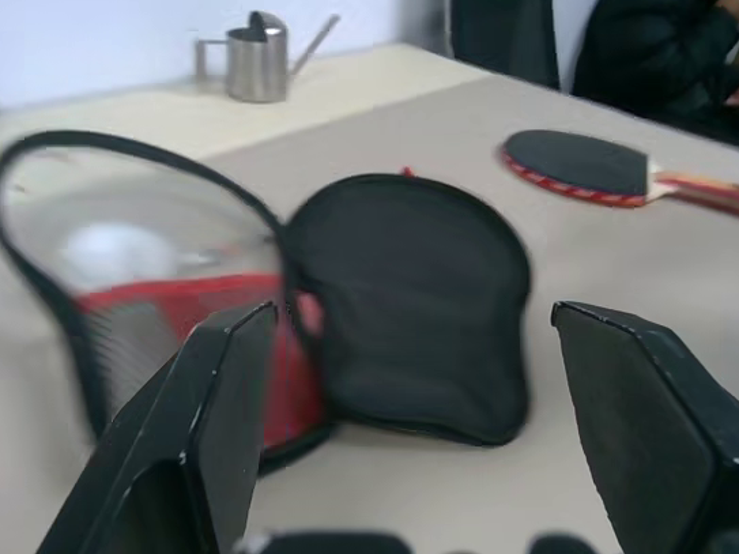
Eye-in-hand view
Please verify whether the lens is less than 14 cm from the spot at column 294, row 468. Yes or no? No
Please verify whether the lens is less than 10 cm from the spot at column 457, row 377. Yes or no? No
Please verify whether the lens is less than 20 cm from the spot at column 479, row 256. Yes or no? No
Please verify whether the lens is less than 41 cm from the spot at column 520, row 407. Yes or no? Yes
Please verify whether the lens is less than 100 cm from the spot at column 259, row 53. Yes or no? Yes
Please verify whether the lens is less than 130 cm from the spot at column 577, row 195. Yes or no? Yes
